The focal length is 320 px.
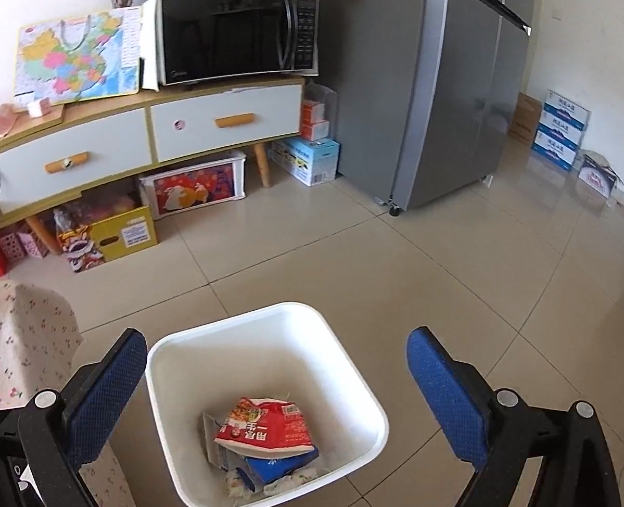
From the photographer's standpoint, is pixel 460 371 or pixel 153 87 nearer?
pixel 460 371

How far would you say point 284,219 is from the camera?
1.00 metres

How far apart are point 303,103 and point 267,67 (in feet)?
0.85

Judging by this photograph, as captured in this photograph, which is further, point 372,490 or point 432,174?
point 432,174

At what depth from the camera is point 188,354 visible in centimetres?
36.2

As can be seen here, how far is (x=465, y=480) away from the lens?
44.5cm

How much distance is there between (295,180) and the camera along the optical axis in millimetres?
1195

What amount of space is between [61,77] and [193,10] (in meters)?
0.45

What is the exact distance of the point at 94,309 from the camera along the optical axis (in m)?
0.65

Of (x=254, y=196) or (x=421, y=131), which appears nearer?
(x=421, y=131)

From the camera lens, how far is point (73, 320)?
1.494 feet

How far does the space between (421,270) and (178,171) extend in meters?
0.77

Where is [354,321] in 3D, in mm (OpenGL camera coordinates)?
(100, -157, -726)

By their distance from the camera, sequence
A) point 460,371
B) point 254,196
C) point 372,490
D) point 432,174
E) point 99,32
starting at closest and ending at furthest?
point 460,371
point 372,490
point 99,32
point 432,174
point 254,196

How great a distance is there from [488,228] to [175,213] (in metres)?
1.12

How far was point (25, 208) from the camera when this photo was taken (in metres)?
0.59

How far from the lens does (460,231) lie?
105.0cm

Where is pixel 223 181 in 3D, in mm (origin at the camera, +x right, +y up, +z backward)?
(-285, 234, -998)

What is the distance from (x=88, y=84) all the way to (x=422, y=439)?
119.9 cm

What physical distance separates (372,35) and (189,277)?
0.90 meters

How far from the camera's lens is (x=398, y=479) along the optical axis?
0.46 meters

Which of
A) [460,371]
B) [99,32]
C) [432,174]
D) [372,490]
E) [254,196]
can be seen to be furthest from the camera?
[254,196]

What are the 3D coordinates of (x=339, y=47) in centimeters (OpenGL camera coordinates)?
(11.1, 69.9, -93.4)
